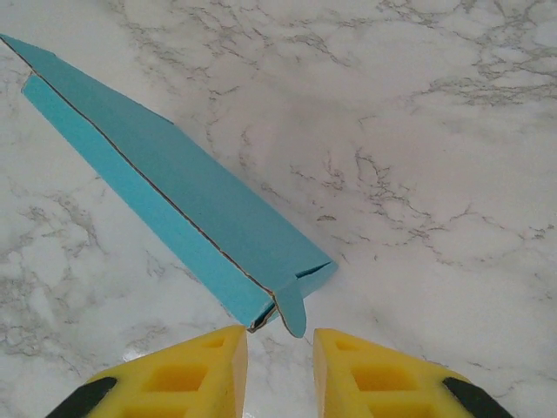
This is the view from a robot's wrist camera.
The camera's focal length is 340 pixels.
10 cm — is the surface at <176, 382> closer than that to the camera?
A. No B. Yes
B.
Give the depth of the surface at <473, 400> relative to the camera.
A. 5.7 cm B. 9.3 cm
A.
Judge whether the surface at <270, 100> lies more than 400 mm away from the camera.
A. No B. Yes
A.
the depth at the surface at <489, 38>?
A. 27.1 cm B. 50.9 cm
A.
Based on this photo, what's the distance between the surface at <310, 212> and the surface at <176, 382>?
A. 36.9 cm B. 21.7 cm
B.
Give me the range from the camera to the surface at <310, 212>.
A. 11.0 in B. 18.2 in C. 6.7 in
A.
